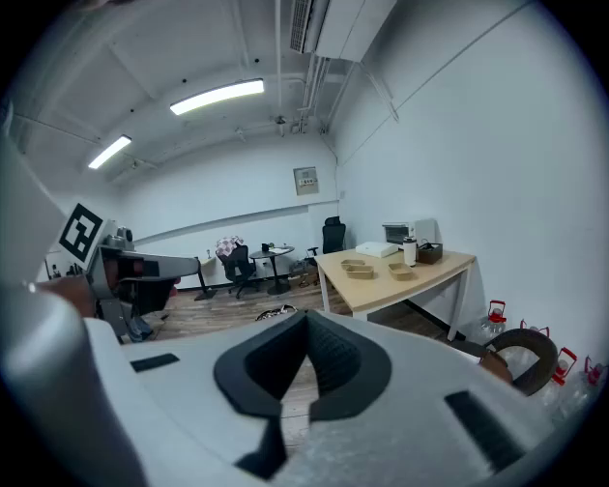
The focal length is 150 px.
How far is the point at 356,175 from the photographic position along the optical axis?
2.209m

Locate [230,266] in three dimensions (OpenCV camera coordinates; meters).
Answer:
(-1.275, 0.397, 2.358)

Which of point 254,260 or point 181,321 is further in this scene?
point 254,260

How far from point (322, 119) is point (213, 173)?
252.5 cm

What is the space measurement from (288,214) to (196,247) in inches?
85.71

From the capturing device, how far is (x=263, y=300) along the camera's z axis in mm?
2236

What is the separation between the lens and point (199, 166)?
2.566 m

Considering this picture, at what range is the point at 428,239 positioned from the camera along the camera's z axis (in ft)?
3.238

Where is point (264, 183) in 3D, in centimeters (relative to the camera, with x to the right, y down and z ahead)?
(-81.7, -122.5, 277.6)

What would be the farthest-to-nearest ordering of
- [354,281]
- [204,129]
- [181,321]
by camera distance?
[204,129]
[181,321]
[354,281]

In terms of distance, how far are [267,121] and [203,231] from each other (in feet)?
8.515

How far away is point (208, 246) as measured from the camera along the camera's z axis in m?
2.849

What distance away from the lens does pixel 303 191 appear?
9.481 ft

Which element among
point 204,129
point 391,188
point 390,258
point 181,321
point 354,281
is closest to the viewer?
point 354,281

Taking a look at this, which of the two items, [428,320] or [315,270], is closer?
[428,320]

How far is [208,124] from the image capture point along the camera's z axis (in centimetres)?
194.6

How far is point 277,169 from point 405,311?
316.3 centimetres

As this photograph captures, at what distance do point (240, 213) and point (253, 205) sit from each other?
0.321m

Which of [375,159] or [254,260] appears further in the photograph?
[254,260]

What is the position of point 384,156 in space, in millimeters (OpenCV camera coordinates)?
(940, -1027, 1432)

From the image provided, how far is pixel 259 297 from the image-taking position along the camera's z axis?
7.827ft

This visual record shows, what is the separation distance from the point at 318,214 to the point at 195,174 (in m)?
2.849

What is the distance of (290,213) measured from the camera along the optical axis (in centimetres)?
296.3
